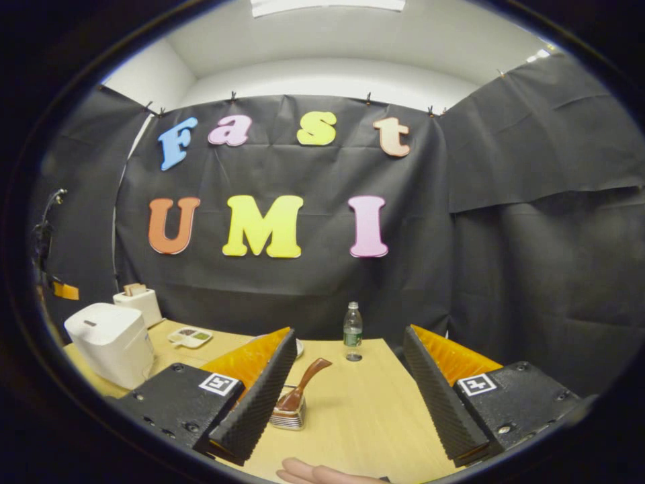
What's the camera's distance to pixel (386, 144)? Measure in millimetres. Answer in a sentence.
Measured from the camera, pixel (386, 144) is 918 mm away.

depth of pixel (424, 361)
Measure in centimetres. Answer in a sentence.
The depth of pixel (424, 361) is 9.3 cm.

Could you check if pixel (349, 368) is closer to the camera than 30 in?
yes

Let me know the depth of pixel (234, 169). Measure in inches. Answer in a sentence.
The range from the camera to pixel (234, 169) is 35.1 in.

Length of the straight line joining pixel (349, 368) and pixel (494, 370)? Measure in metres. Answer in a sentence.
Pixel (349, 368) and pixel (494, 370) are 0.602 m apart.

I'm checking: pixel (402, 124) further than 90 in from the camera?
no

